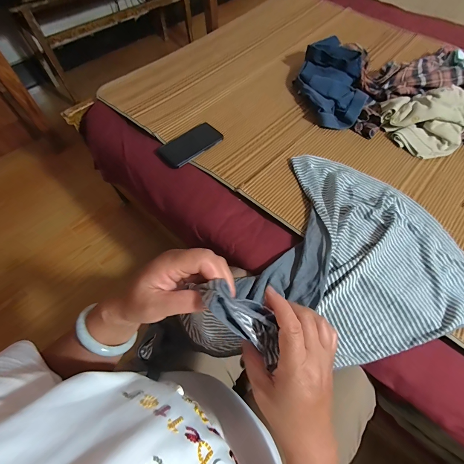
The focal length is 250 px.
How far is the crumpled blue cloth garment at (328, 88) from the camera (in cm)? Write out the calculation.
Opposite edges: (333, 35), (333, 129)
Physical size parallel to the image plane ≈ 26.3 cm
Size in pixels = 129 - 35 = 94 px
Depth = focal length * physical size / size in pixels = 250 * 26.3 / 94 = 69.9 cm
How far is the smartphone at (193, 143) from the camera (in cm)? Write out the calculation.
Opposite edges: (163, 161), (214, 128)
Physical size parallel to the image plane ≈ 15.6 cm
Size in pixels = sqrt((214 - 163)^2 + (161 - 128)^2) = 61 px
Depth = focal length * physical size / size in pixels = 250 * 15.6 / 61 = 63.9 cm
